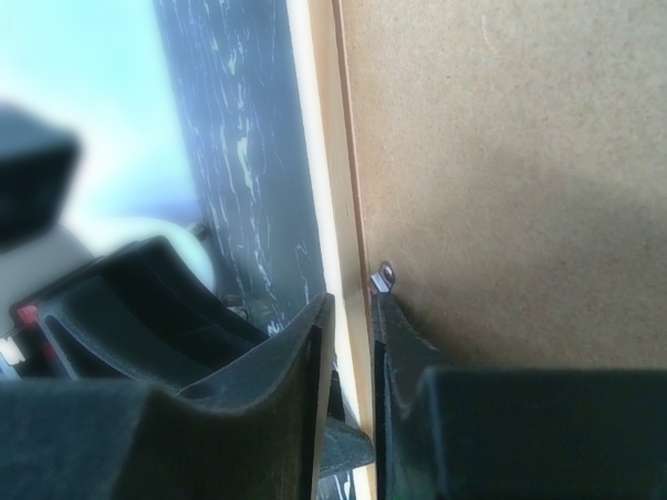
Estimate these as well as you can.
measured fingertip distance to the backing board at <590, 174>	9.2 centimeters
